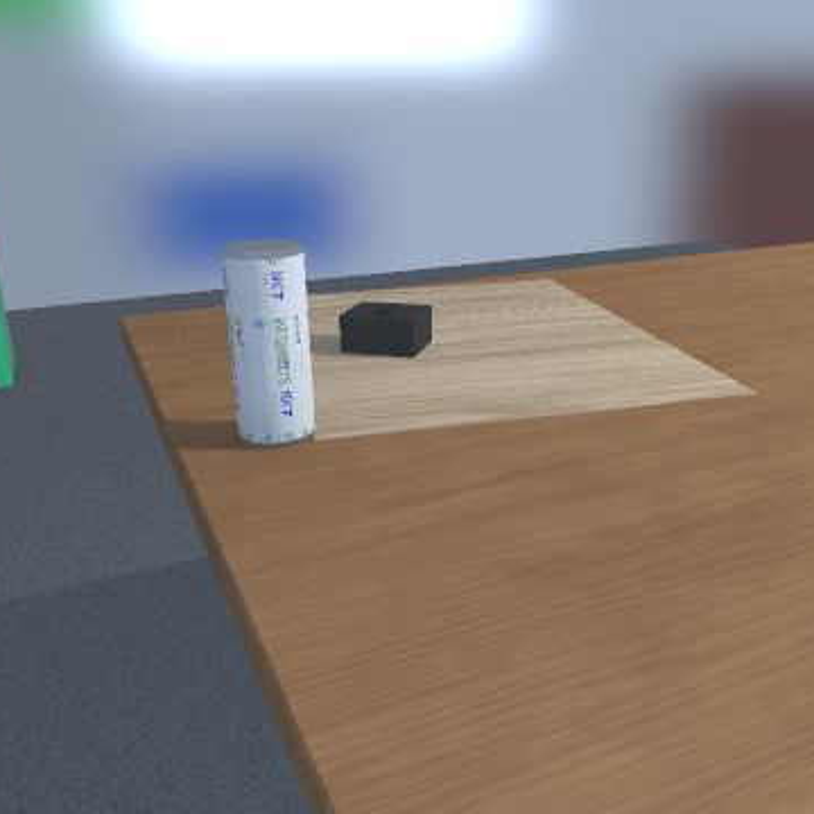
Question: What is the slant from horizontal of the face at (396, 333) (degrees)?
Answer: 90

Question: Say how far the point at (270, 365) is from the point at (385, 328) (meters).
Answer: 0.222

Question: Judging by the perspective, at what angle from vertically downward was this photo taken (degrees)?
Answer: 69

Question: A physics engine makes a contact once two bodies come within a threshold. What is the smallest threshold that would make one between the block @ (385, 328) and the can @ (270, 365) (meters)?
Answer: 0.169

